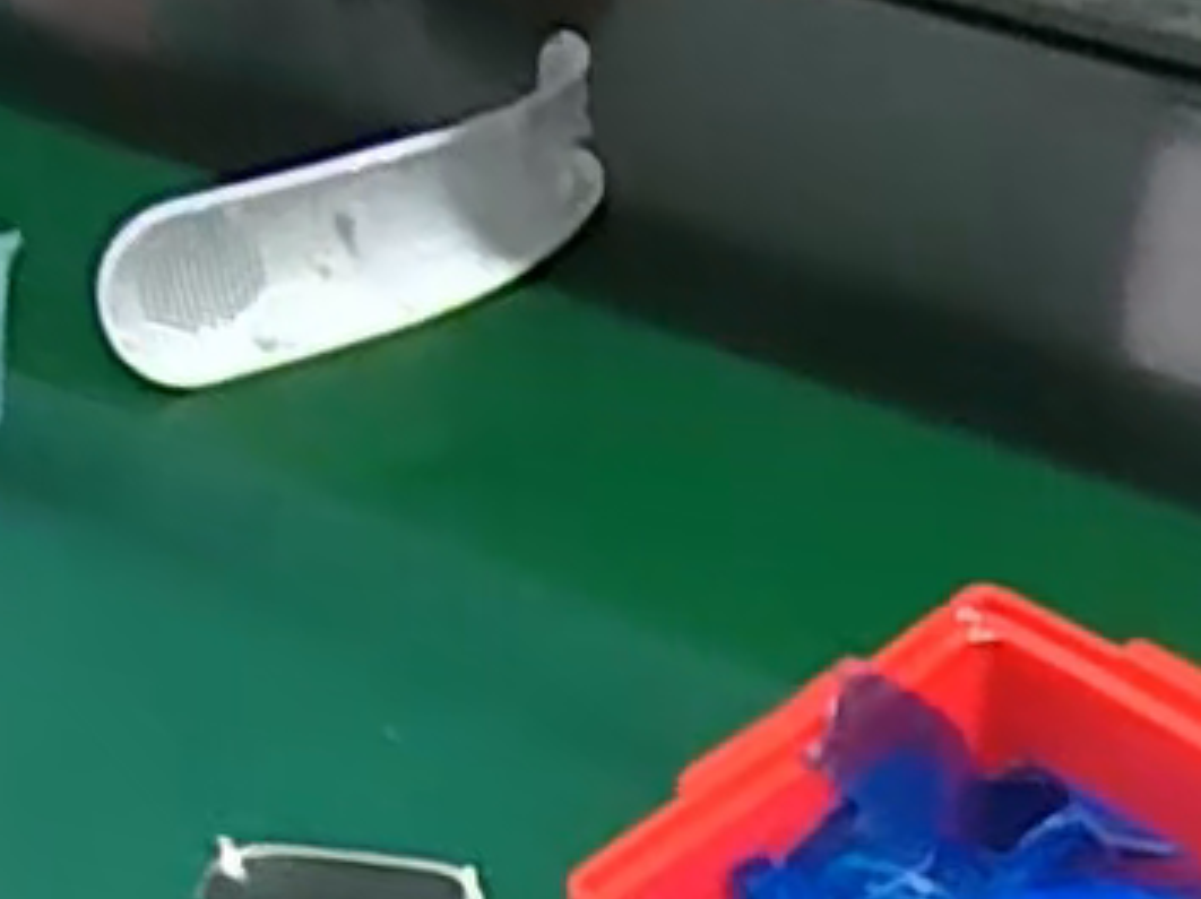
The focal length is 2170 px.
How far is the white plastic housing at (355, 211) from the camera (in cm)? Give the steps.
Edges: (107, 341), (593, 135)
Physical span ≈ 15.7 cm
Span in pixels = √((593 - 107)² + (341 - 135)²) = 528 px
Distance from the camera = focal length · physical span / span in pixels = 2170 · 15.7 / 528 = 64.5 cm
